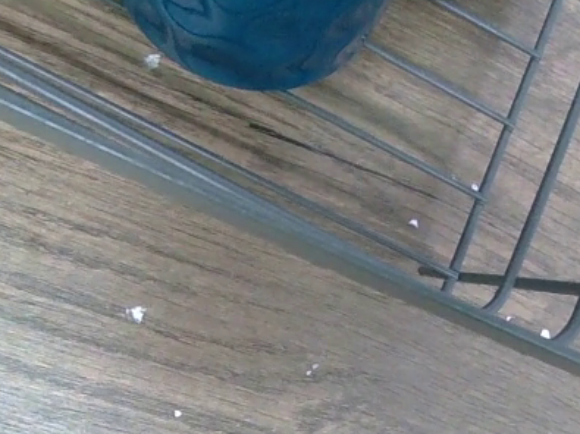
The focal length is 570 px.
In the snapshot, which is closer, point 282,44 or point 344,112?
point 282,44

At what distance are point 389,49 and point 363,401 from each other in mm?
133

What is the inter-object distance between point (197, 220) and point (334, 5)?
0.08 m

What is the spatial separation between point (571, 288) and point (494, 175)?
0.248 feet

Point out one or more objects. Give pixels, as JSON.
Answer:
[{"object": "wire dish rack", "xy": [200, 179]}]

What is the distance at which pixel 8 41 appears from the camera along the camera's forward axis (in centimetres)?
19.0

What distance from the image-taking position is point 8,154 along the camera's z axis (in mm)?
184

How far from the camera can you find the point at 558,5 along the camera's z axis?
0.725ft

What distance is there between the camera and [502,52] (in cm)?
23.8

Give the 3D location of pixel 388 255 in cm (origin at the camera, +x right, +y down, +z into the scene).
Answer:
(3.6, 1.5, 21.0)

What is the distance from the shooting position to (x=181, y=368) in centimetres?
18.5

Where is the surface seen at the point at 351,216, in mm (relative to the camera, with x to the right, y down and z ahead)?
(23, 0, 209)

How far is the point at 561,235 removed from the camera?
0.755ft

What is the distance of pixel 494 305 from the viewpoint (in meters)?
0.16

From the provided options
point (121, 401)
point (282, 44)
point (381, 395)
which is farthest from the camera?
point (381, 395)

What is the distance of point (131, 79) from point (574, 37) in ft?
0.61

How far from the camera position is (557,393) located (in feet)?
0.71
